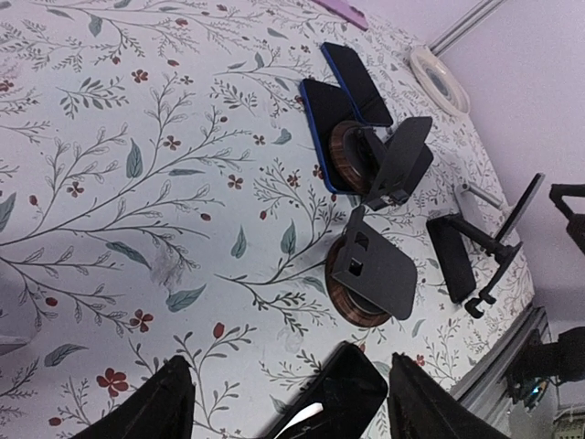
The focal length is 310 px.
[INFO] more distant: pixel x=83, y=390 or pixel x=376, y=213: pixel x=376, y=213
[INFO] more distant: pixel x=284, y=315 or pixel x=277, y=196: pixel x=277, y=196
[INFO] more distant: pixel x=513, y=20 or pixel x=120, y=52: pixel x=513, y=20
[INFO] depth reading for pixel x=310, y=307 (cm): 25
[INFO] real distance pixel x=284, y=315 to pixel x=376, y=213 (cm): 16
